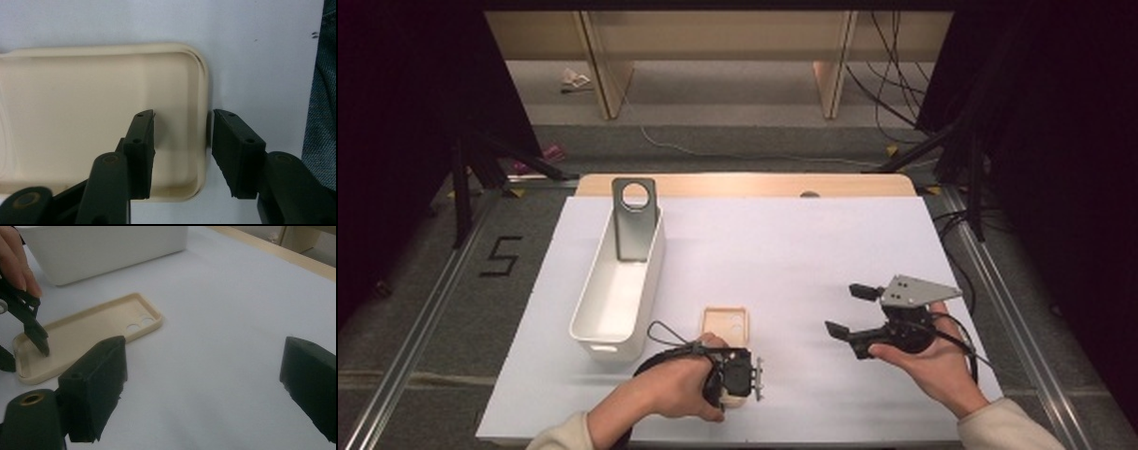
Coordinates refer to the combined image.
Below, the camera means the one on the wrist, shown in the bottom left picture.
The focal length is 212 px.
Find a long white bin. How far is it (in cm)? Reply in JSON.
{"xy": [100, 246], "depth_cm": 33.3}
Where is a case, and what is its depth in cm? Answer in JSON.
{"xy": [96, 327], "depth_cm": 27.6}
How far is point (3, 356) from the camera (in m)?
0.219
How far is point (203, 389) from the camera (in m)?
0.214
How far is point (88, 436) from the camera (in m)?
0.066
